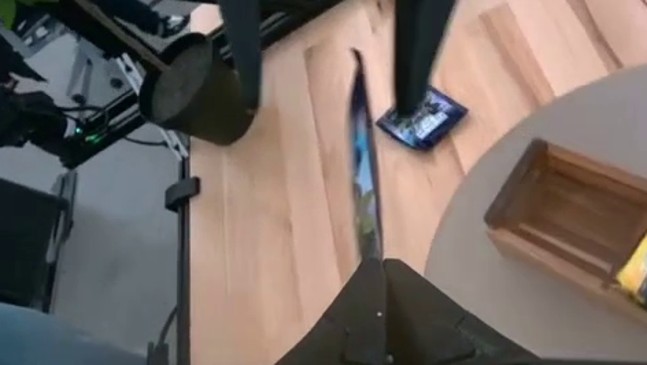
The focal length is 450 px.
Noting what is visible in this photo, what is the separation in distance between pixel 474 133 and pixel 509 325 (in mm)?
170

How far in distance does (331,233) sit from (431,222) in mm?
103

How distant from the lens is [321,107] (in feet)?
1.689

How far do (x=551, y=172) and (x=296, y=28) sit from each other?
15.39 inches

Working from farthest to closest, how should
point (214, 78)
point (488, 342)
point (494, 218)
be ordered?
point (214, 78), point (494, 218), point (488, 342)

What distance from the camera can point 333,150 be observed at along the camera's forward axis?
480 mm

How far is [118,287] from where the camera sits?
1913mm

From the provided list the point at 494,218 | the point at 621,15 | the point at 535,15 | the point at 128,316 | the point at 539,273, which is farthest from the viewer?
the point at 128,316

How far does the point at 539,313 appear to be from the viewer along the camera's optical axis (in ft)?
1.021

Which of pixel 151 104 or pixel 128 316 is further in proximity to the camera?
pixel 128 316

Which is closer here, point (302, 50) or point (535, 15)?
point (535, 15)

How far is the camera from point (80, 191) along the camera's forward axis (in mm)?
2405

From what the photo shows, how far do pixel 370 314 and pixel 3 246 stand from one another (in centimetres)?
251.5

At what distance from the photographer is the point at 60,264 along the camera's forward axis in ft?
7.334

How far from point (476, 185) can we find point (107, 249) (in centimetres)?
205.2

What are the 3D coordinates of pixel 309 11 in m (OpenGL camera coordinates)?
(-0.018, 0.217, -0.578)

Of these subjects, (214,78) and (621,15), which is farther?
(214,78)

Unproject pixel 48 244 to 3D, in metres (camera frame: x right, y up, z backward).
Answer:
(-1.366, -0.312, -2.237)

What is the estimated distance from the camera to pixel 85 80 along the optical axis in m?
2.777

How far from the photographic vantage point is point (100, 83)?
2664 millimetres

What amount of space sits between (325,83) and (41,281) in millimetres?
2191

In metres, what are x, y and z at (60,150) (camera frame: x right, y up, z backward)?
(-0.430, 0.052, -0.745)

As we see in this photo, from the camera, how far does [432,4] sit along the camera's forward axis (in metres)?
0.126
